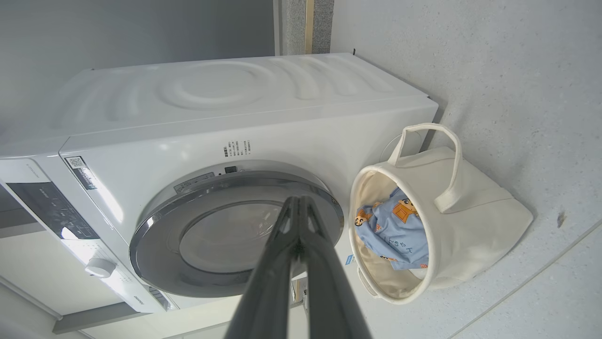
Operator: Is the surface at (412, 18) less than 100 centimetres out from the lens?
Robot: yes
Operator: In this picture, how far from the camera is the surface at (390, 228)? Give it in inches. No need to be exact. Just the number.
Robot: 19
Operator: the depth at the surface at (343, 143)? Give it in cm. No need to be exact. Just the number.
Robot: 51
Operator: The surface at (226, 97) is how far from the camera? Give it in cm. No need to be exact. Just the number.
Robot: 49
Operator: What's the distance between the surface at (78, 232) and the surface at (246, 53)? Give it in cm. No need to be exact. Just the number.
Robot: 102
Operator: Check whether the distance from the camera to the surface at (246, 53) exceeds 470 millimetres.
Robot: yes
